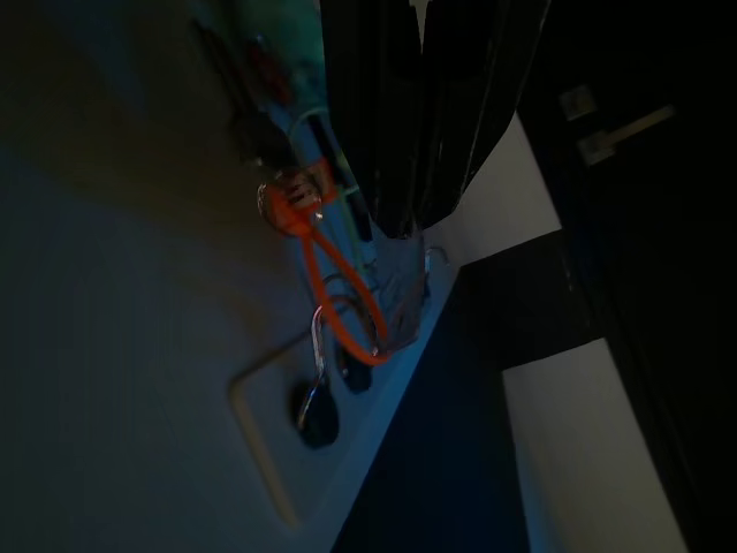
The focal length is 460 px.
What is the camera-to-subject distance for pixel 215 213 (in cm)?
11.4

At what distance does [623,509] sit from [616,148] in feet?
2.062

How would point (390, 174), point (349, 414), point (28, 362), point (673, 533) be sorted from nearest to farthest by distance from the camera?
point (28, 362), point (390, 174), point (349, 414), point (673, 533)

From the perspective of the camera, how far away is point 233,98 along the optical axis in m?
0.140

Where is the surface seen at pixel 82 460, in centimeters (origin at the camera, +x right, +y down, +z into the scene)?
(-4.0, 2.5, 6.4)

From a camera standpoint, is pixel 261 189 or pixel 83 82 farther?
pixel 261 189

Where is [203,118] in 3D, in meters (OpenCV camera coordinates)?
(-0.044, -0.045, 0.122)

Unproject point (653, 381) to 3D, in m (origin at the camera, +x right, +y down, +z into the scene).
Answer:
(0.487, 0.166, 0.776)

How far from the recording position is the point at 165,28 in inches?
4.65

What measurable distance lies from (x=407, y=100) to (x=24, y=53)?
6.5cm

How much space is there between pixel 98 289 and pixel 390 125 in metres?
0.056

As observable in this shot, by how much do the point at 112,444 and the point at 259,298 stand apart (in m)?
0.056

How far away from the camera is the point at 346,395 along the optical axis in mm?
146

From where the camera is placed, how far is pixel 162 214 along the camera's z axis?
96 millimetres

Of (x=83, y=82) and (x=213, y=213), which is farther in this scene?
(x=213, y=213)

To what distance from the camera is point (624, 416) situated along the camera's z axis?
78.2cm

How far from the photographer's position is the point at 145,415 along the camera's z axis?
0.249 feet

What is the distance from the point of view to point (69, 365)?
0.066 m

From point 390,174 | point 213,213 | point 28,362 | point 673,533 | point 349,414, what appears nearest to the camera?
point 28,362

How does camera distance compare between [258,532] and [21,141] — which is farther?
[258,532]

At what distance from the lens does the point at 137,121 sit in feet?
0.319

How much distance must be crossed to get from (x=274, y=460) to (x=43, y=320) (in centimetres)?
5.7

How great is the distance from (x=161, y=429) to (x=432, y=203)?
0.211 feet
